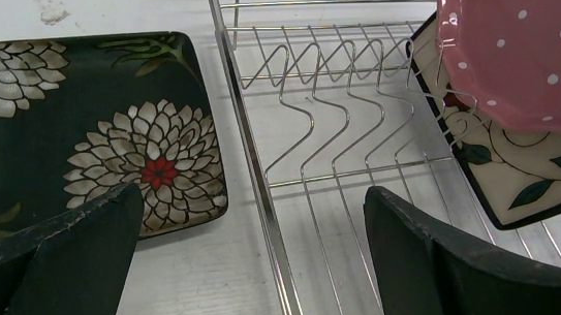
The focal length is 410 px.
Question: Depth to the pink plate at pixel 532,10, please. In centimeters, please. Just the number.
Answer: 29.6

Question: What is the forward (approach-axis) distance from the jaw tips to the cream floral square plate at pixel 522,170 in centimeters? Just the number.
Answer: 11.2

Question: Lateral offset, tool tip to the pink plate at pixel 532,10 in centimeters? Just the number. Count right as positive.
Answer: 20.1

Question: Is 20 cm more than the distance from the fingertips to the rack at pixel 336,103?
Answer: No

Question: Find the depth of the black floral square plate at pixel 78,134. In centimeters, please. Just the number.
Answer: 33.5

